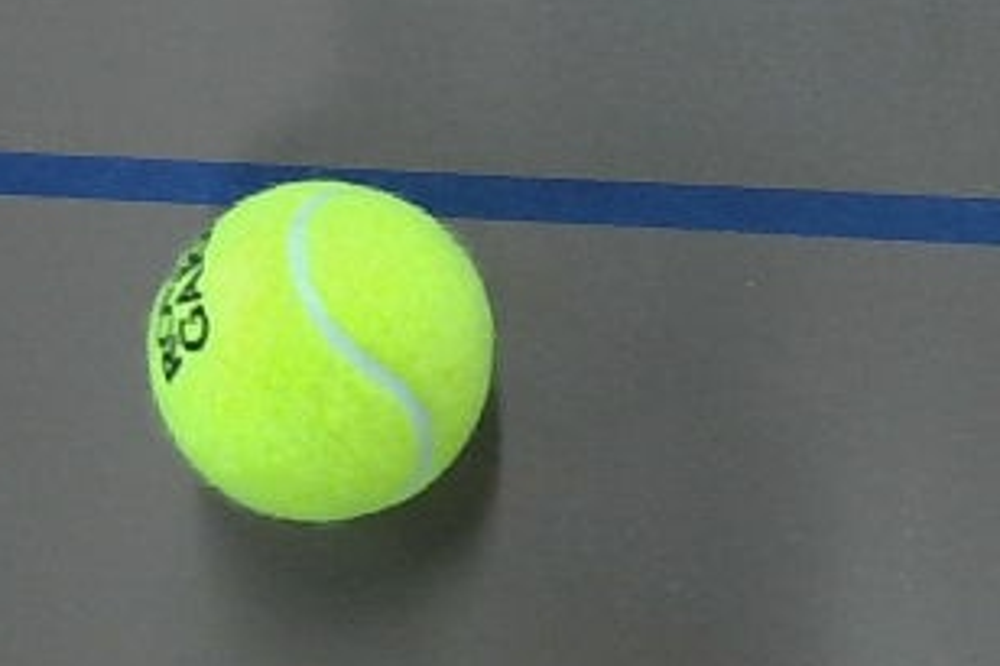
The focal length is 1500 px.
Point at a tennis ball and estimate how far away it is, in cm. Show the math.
Position in the image: (323, 326)
Edges: (147, 352), (491, 352)
Apparent span = 491 - 147 = 344 px
Physical span ≈ 6.6 cm
Depth = focal length × physical span / apparent span = 1500 × 6.6 / 344 = 28.8 cm
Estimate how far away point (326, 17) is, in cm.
34.4
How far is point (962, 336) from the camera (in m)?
0.326
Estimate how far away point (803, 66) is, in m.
0.332
